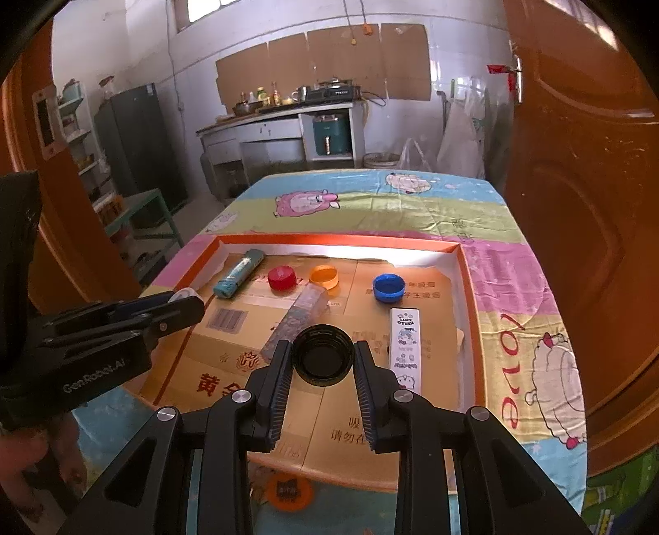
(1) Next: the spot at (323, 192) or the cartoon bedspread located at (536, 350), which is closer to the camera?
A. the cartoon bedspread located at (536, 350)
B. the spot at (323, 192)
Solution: A. the cartoon bedspread located at (536, 350)
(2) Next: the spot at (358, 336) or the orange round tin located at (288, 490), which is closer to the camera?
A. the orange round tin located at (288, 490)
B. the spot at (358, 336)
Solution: A. the orange round tin located at (288, 490)
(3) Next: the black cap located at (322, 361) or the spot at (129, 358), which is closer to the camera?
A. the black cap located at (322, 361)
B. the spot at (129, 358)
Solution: B. the spot at (129, 358)
